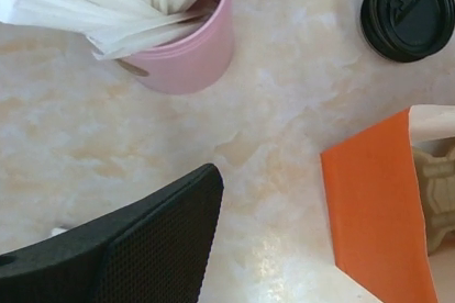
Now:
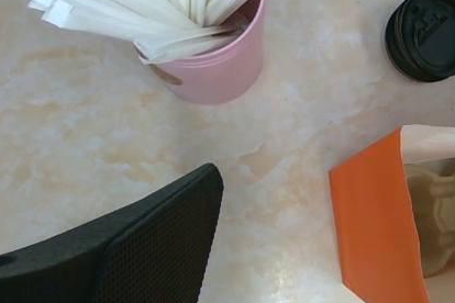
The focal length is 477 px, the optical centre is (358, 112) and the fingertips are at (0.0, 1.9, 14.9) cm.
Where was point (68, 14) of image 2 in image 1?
[12, 9]
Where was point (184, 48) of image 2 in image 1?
[144, 40]
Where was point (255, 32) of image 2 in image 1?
[223, 17]
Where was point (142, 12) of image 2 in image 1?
[98, 2]
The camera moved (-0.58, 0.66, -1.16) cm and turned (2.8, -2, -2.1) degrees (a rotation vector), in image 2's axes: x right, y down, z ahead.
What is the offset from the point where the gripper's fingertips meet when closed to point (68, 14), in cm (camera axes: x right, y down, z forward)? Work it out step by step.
In image 1: (12, 9)
Lens distortion: small
Corrected for the turn = (12, 9) rotated by (-2.8, 2, 2.1) degrees = (43, 23)
Disparity in x = 43 - 68 = -25 px
Pixels from centre = 43 - 358 = -315 px
Depth = (focal length * move right - pixels from centre * move ahead) / disparity = (477 * (-0.58) - (-315) * (-1.16)) / (-25) = (-276.66 - 365.4) / (-25) = -642.06 / (-25) = 25.7 cm
Right of the camera ~ -15.8 cm
Down from the camera ~ -5.3 cm
Offset = (right, down, depth) - fingertips = (-15.8, -5.3, 25.7) - (0.0, 1.9, 14.9) = (-15.8, -7.2, 10.8) cm
Between the fingers? no
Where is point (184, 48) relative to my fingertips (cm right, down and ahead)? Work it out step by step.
In image 1: (144, 40)
Lens distortion: small
Corrected for the turn = (144, 40) rotated by (-2.8, 2, 2.1) degrees = (167, 57)
Disparity in x = 167 - 184 = -17 px
Pixels from centre = 167 - 358 = -191 px
Depth = (focal length * move right - pixels from centre * move ahead) / disparity = (477 * (-0.58) - (-191) * (-1.16)) / (-17) = (-276.66 - 221.56) / (-17) = -498.22 / (-17) = 29.3 cm
Right of the camera = (x - centre x) * depth / focal length = (184 - 358) * 29.3 / 477 = -10.7 cm
Down from the camera = (y - centre y) * depth / focal length = (48 - 112) * 29.3 / 477 = -3.9 cm
Offset = (right, down, depth) - fingertips = (-10.7, -3.9, 29.3) - (0.0, 1.9, 14.9) = (-10.7, -5.8, 14.4) cm
Between the fingers? no
